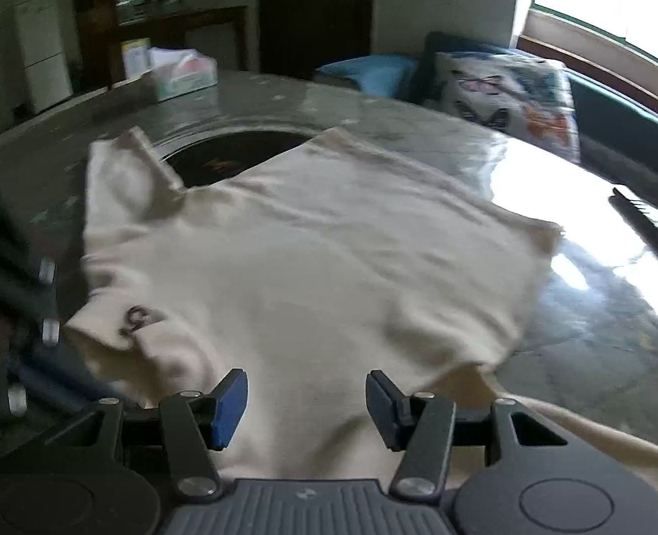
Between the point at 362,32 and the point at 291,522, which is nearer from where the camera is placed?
the point at 291,522

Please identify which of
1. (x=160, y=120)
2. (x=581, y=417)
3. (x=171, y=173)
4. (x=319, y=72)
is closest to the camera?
(x=581, y=417)

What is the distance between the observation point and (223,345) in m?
0.201

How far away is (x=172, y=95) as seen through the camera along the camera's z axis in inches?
22.55

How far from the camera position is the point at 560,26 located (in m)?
1.591

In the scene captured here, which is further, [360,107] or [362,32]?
[362,32]

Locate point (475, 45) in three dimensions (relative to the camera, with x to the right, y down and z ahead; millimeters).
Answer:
(714, -1066, 1448)

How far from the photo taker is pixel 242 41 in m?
2.237

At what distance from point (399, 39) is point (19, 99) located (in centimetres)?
401.3

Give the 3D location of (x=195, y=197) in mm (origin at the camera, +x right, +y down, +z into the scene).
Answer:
(-113, -61, 299)

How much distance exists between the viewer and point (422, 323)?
0.704 feet

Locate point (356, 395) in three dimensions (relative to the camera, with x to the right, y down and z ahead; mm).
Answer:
(14, 64, 179)

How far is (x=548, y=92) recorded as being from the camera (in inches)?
48.20

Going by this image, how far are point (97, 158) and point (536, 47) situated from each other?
215.1 centimetres

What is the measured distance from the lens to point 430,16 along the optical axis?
1.577 metres

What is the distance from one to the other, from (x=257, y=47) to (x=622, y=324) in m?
2.648

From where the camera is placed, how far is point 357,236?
0.929 ft

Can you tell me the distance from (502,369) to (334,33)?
245.4 cm

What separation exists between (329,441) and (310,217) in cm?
18.6

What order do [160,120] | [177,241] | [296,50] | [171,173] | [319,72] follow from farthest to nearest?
[296,50] > [319,72] > [160,120] > [171,173] > [177,241]

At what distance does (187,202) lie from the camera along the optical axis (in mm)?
294

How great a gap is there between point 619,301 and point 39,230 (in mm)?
548
